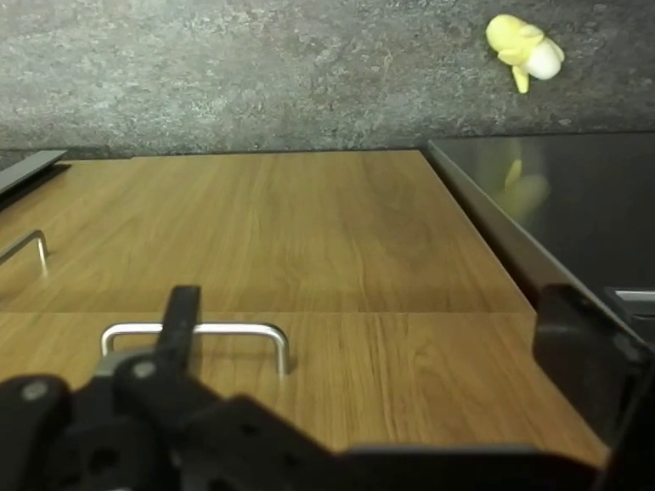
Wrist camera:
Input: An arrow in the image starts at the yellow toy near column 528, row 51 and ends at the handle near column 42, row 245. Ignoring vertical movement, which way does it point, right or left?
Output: left
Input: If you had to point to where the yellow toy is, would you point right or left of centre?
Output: right
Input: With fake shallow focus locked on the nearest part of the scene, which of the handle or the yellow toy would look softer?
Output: the yellow toy
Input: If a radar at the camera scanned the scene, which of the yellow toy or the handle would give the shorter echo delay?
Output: the handle
